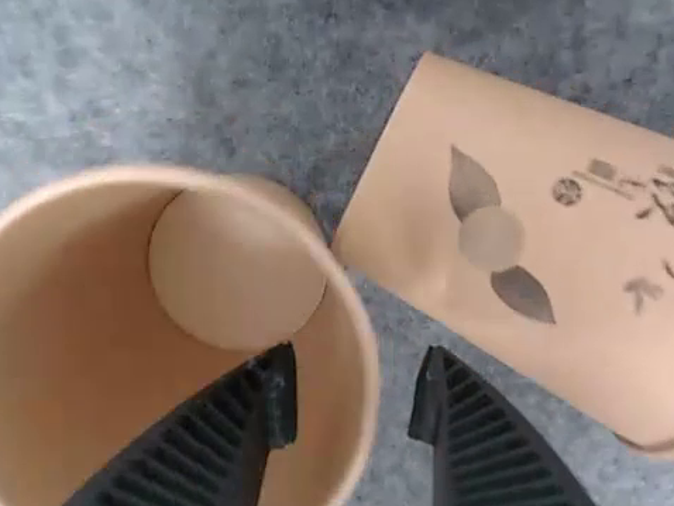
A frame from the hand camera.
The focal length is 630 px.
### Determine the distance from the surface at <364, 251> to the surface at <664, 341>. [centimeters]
6.1

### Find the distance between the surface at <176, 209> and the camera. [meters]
0.187

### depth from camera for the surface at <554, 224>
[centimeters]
12.4

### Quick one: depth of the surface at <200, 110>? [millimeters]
180

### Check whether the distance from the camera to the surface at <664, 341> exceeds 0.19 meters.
No.

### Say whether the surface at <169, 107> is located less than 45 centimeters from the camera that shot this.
Yes.

